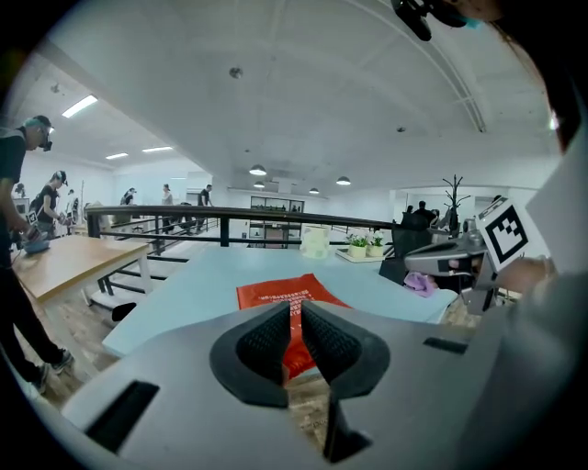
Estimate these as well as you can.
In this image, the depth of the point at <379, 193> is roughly 458 centimeters.
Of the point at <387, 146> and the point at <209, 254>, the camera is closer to the point at <209, 254>.
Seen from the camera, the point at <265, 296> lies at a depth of 37 centimeters.
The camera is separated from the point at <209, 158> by 325 centimeters.
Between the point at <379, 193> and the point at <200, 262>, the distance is 560 centimeters.
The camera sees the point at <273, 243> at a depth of 104 centimeters.
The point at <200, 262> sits 56 centimeters from the camera.
